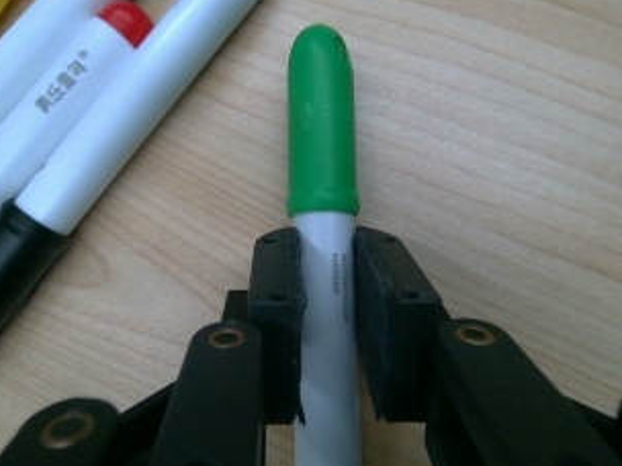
I'm trying to tell which is farther from the camera, pixel (318, 236) or pixel (281, 66). -> pixel (281, 66)
From the camera, how far is pixel (138, 152)? -> ~11.7 cm
How long would a straight line from pixel (592, 187) to pixel (502, 19) be? -> ~5.1 cm
Tell me if pixel (502, 19) is beyond 20 cm from the camera. -> no
